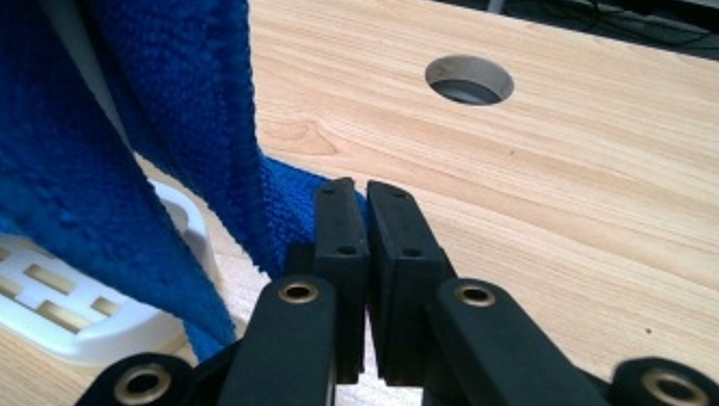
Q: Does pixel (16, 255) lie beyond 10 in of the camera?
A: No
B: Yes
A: A
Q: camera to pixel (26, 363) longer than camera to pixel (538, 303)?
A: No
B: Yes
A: A
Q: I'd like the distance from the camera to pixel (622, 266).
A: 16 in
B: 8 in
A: B
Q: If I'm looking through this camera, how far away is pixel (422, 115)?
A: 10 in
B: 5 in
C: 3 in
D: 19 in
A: A
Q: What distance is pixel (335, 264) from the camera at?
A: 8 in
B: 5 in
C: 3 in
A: C
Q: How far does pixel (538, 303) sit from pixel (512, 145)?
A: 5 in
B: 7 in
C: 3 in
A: C
